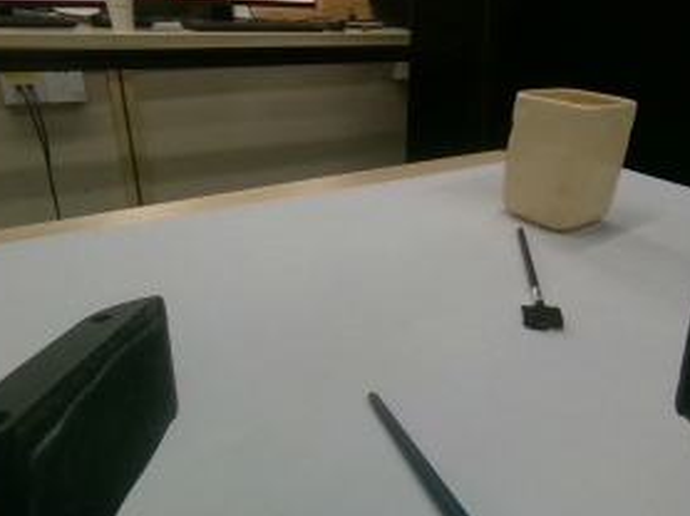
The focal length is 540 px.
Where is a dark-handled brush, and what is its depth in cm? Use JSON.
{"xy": [542, 318], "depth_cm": 34.3}
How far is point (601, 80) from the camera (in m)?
1.220
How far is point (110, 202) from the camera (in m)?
1.440
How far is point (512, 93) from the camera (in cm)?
145.1
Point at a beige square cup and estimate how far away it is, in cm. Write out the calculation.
Pixel: (572, 125)
Endpoints: (508, 148), (620, 170)
Size in the image = √((620 - 508)² + (170 - 148)²) = 114 px
Physical size ≈ 9.9 cm
Distance from the camera = focal length · physical size / size in the image = 540 · 9.9 / 114 = 46.9 cm
